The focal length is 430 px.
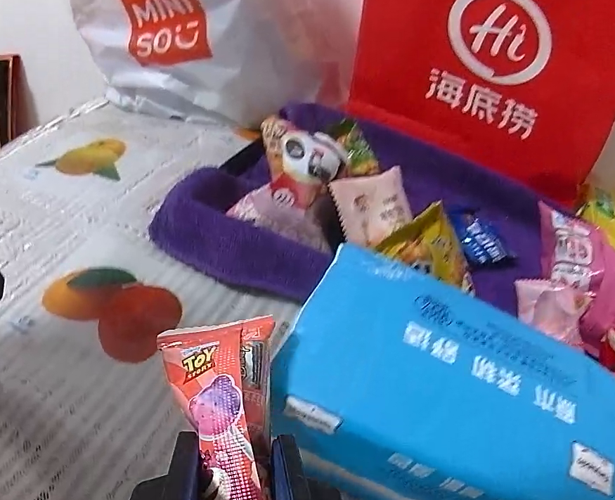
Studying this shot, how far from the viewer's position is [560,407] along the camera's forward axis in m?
0.139

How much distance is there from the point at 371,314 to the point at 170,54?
12.76 inches

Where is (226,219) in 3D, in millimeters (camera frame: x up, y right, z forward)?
(17, -42, 226)

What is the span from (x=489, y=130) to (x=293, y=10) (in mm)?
197

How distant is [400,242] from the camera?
0.233 meters

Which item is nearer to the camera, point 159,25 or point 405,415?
point 405,415

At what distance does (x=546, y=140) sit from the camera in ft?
1.056

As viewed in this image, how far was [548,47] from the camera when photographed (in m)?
0.282

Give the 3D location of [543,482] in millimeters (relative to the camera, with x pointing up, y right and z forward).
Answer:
(-73, 85, 117)

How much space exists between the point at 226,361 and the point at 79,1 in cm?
43.6

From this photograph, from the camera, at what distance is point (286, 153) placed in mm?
234

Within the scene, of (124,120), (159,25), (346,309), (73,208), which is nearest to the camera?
(346,309)

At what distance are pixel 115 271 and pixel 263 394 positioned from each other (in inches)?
6.26

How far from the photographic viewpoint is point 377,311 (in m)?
0.159

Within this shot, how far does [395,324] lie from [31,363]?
0.170 metres

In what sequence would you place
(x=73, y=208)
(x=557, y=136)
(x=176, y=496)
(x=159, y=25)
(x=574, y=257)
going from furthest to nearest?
(x=159, y=25) → (x=557, y=136) → (x=73, y=208) → (x=574, y=257) → (x=176, y=496)

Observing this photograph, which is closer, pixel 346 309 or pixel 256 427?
pixel 256 427

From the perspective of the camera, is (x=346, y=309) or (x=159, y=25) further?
(x=159, y=25)

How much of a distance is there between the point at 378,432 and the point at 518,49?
0.317 meters

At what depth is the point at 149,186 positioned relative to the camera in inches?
12.08

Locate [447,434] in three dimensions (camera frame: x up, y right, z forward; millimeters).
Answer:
(-57, 47, 126)

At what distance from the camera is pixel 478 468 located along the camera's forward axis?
119 millimetres

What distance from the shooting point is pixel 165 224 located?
0.804 ft
